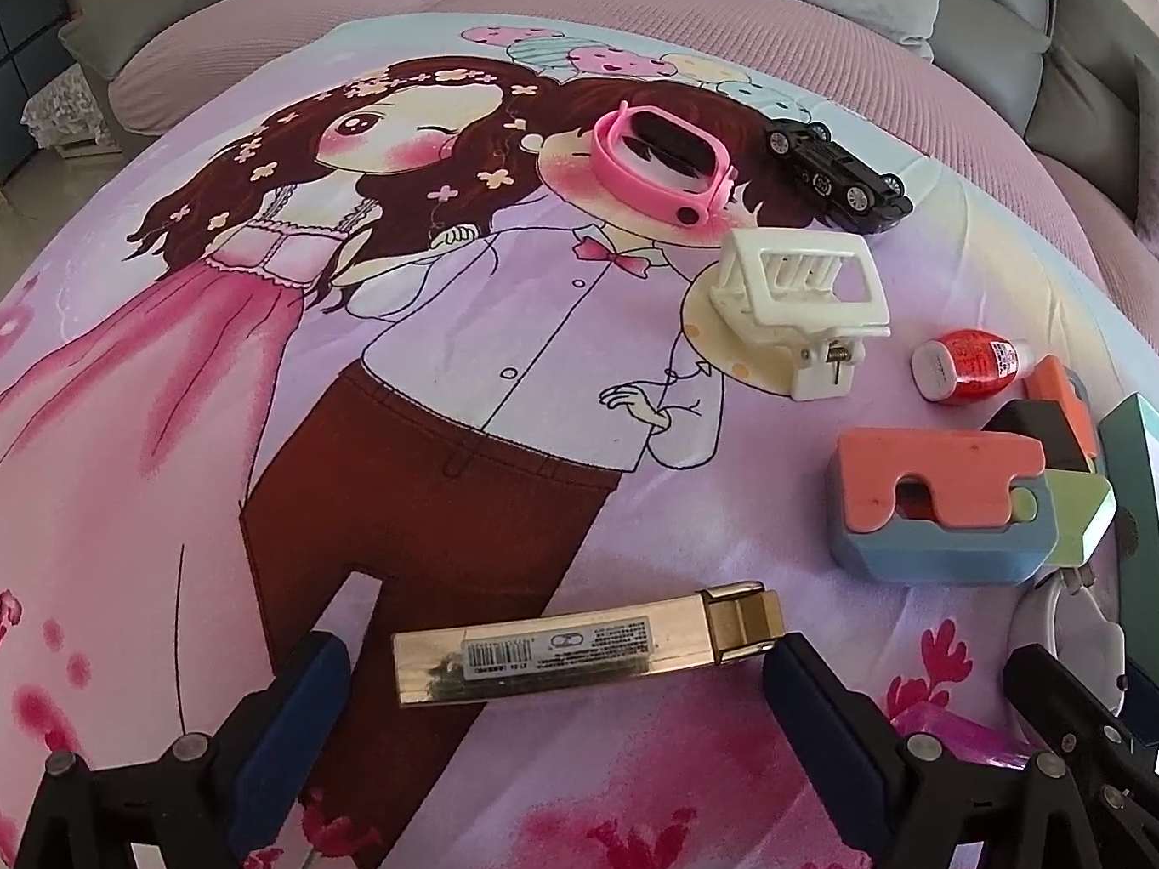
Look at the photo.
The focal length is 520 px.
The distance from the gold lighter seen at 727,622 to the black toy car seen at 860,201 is 17.3 centimetres.
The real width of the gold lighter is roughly 1.4 centimetres.
